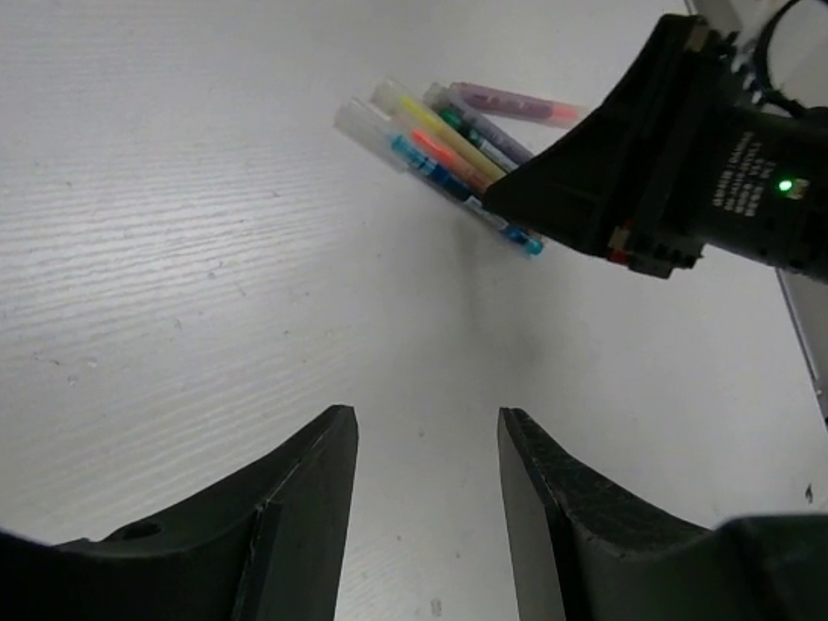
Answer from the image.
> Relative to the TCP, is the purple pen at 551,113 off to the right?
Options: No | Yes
Yes
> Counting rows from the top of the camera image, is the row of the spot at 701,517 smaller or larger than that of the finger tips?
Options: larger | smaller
larger
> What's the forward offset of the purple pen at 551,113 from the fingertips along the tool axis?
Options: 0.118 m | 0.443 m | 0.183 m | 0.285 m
0.285 m
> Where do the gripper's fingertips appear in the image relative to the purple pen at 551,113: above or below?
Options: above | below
below
